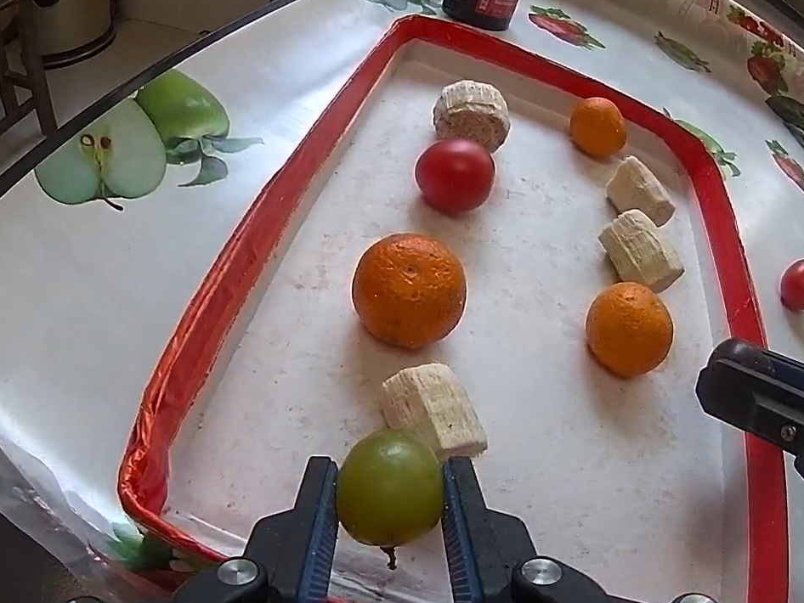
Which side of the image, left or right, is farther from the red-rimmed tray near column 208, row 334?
right
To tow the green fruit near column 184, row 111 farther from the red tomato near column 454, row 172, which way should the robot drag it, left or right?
left
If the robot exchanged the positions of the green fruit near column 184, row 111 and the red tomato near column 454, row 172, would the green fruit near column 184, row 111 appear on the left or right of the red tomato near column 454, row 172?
right
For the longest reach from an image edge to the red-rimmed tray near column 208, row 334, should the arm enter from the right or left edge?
right
